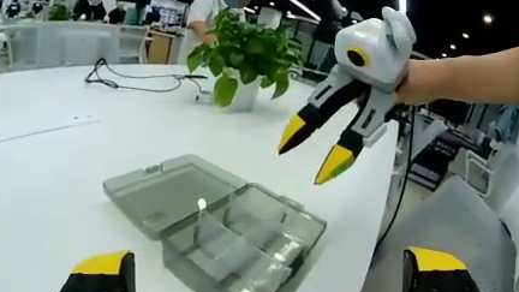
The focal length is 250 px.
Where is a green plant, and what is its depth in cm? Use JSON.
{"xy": [254, 51], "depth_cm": 67.4}
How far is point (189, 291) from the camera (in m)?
0.205
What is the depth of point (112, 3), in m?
3.830
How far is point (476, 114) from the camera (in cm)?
351.6
